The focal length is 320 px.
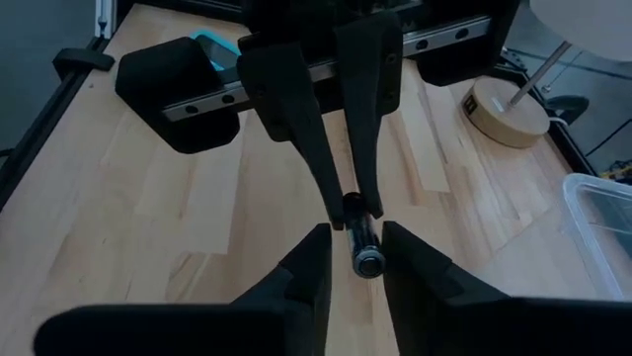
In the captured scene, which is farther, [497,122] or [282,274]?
[497,122]

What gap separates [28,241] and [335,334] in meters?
0.269

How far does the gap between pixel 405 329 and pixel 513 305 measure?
0.146 feet

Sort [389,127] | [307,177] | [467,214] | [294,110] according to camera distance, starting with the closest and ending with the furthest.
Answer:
1. [294,110]
2. [307,177]
3. [467,214]
4. [389,127]

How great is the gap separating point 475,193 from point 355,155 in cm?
36.7

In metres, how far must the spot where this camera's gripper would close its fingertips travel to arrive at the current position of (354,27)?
0.082

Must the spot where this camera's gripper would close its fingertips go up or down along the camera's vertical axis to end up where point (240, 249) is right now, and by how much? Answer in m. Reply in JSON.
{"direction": "down", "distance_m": 0.047}

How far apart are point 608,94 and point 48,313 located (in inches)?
151.33

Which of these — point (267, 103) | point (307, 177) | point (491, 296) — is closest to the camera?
point (491, 296)

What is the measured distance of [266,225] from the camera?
32.6cm

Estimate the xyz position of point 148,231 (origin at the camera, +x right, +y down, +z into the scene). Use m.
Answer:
(-0.157, 0.047, 0.293)

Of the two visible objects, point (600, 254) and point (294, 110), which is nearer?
point (294, 110)

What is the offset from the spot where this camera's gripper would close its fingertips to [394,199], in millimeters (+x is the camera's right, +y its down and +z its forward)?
(80, 4, 279)

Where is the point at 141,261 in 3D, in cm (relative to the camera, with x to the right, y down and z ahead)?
(-15.4, 7.0, 27.6)

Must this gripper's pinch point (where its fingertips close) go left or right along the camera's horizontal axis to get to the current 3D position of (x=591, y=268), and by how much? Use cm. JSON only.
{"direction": "right", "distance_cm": 16.3}

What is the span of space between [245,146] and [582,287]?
333 mm

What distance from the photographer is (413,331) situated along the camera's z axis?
74mm

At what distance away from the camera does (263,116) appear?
0.158 metres

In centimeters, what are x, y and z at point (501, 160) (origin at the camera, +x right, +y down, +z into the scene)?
(27.6, -3.0, 48.6)

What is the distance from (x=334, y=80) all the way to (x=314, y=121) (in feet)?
0.137

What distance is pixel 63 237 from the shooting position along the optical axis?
0.272m

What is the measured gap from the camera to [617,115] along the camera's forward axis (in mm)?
2597

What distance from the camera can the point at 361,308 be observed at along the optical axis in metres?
0.300

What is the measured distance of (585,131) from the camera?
2.323 m

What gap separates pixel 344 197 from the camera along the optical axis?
0.405ft

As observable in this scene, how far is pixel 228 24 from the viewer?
525 mm

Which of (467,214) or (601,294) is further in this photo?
(467,214)
